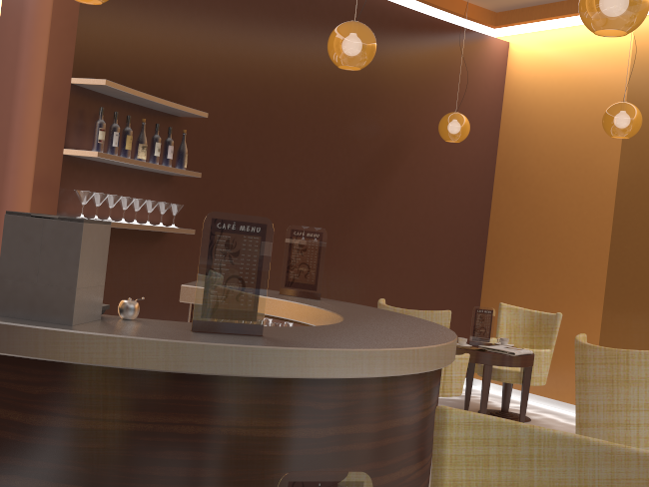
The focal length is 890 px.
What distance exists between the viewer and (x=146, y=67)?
6.19 m

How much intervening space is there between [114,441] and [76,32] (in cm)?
343

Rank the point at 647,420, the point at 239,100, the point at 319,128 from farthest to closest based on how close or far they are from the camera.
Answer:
the point at 319,128, the point at 239,100, the point at 647,420

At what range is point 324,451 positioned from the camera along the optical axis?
3.04 m

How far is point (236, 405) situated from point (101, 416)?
0.43 m

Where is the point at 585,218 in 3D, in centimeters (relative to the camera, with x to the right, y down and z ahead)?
(256, -25, 885)

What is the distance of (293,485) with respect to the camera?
1713 millimetres

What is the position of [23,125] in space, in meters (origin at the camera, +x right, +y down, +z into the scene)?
(-2.18, -0.86, 6.32)

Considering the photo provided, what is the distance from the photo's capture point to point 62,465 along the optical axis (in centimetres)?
272

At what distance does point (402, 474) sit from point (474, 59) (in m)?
6.80

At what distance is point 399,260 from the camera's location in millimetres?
8982

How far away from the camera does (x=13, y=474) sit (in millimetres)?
2724

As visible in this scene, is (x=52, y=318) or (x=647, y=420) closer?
(x=52, y=318)

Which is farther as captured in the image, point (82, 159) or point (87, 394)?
point (82, 159)

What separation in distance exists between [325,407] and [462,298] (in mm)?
6758

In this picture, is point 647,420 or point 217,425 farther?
point 647,420

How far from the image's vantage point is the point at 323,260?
5.11 meters

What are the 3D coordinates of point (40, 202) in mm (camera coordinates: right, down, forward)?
(-1784, -260, 5477)

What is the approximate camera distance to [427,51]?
900 cm

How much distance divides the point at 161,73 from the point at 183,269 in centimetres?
152

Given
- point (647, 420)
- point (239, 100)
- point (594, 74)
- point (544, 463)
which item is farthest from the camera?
point (594, 74)

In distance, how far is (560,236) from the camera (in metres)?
9.06

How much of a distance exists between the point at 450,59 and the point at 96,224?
22.7 ft
